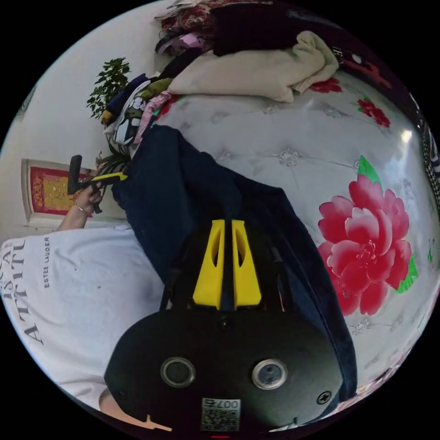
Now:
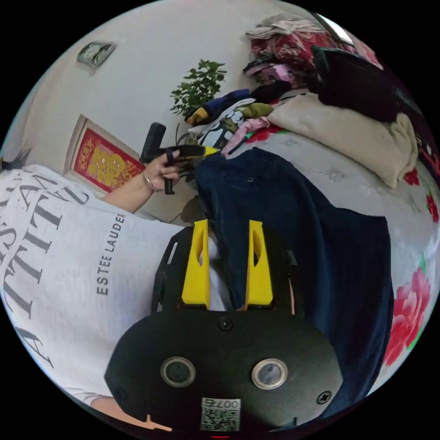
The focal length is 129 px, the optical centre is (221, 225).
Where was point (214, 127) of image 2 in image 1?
[121, 121]
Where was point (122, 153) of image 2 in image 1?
[67, 173]
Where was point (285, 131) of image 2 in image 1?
[182, 96]
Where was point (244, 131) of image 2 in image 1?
[149, 112]
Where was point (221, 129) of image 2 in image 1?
[127, 120]
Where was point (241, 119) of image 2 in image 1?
[143, 103]
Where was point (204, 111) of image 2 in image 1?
[107, 112]
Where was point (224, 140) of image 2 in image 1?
[133, 127]
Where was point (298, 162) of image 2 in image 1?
[187, 121]
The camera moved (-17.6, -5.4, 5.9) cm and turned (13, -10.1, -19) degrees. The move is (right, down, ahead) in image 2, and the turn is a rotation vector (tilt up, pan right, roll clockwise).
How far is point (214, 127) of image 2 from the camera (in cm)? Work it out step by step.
In image 1: (121, 121)
Lens distortion: too large to triangulate
Depth by eye ≈ 45.5 cm
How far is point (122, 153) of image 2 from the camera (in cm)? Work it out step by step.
In image 1: (67, 173)
Lens distortion: too large to triangulate
Depth by eye ≈ 94.1 cm
